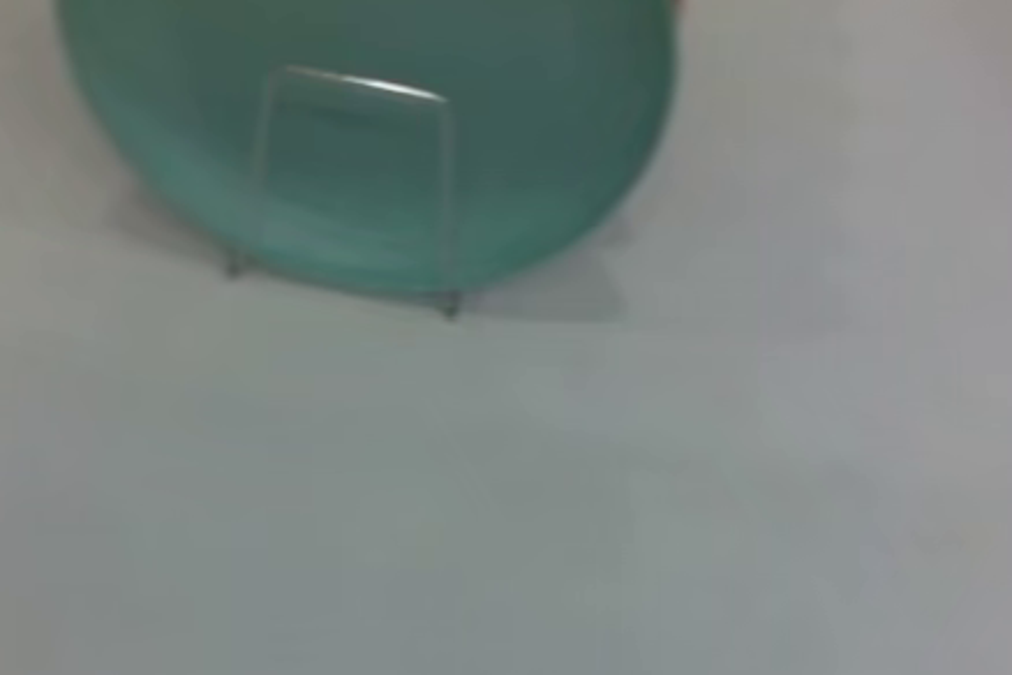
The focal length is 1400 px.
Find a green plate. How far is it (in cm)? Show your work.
Pixel: (537, 33)
Opposite edges: (98, 112), (666, 112)
Size in the image = 666 − 98 = 568 px
Actual size ≈ 20.8 cm
Distance from the camera = focal length × actual size ÷ size in the image = 1400 × 20.8 ÷ 568 = 51.3 cm
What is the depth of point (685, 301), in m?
0.55
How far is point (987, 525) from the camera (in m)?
0.51
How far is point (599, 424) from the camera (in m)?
0.52
